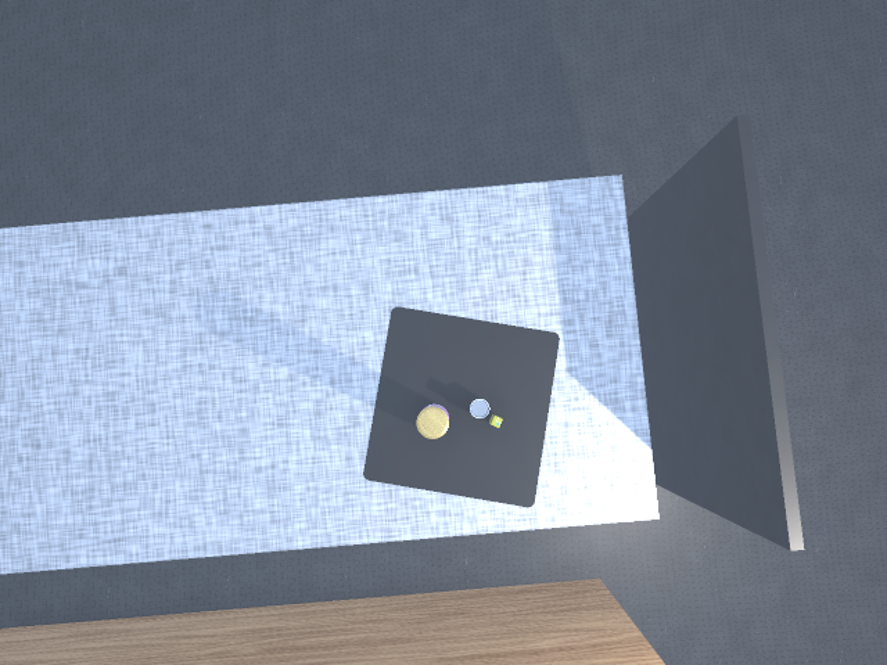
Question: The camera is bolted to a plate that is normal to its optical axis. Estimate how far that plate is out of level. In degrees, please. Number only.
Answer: 4

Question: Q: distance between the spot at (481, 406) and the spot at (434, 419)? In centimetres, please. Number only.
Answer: 15

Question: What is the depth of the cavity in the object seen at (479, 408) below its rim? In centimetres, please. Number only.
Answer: 2

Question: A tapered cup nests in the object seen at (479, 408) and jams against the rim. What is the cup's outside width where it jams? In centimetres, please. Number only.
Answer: 3

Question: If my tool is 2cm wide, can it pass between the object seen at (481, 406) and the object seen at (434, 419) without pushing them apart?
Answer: Yep.

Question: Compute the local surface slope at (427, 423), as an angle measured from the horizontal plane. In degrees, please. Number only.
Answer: 1

